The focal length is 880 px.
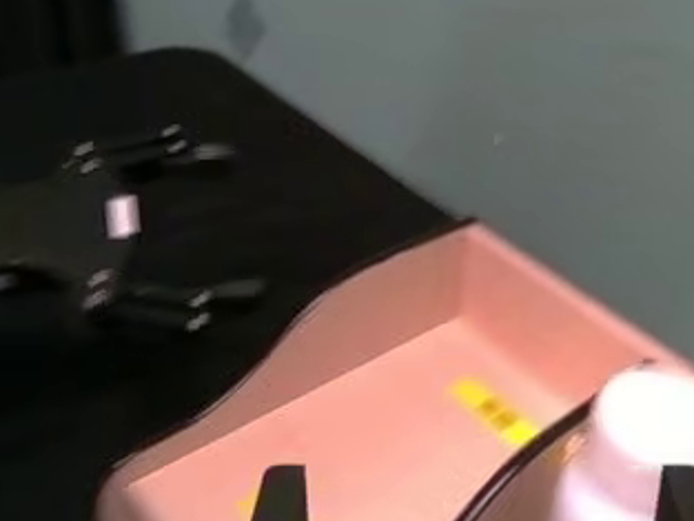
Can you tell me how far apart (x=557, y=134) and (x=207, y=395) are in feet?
0.887

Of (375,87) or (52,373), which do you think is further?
(375,87)

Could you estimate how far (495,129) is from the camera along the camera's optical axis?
60.1 centimetres

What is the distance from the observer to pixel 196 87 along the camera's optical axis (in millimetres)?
814

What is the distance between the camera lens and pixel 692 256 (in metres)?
0.497

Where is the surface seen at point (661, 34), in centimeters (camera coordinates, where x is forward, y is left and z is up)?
(46.6, -17.6, 12.6)

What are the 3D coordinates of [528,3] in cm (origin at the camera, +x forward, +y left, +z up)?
(53.8, -11.6, 16.3)

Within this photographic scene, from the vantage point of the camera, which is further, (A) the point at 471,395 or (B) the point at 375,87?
(B) the point at 375,87

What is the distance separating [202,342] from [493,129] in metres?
0.244

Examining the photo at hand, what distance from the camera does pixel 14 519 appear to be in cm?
42.8

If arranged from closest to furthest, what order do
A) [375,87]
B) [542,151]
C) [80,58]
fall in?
[542,151] < [375,87] < [80,58]

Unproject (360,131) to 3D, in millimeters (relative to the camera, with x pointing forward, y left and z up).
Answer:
(735, -13, 109)

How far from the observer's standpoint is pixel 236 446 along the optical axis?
0.358 meters

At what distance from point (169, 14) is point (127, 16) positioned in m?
0.114

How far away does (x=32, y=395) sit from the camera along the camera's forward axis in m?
0.493

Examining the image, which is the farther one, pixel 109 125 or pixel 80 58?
pixel 80 58

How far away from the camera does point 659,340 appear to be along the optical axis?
53.9 centimetres

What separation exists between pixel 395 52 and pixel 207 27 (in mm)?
303

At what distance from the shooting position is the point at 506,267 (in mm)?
387

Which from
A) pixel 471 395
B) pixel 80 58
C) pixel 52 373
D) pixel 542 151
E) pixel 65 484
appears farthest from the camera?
pixel 80 58

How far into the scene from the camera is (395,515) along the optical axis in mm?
333

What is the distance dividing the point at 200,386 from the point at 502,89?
27.5 cm

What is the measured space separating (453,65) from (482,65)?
0.097ft
